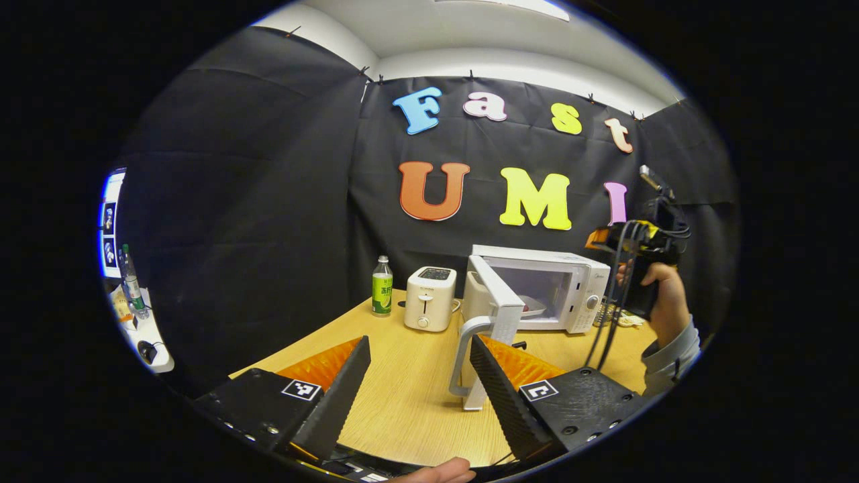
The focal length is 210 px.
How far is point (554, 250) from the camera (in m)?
0.827
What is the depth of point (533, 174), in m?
0.838
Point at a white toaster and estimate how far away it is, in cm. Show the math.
Position in the image: (433, 279)
Opposite edges: (406, 296), (452, 300)
Apparent size = √((452 - 406)² + (300 - 296)²) = 46 px
True size ≈ 11.8 cm
Depth = focal length · true size / apparent size = 210 · 11.8 / 46 = 53.9 cm
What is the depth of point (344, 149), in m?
0.811
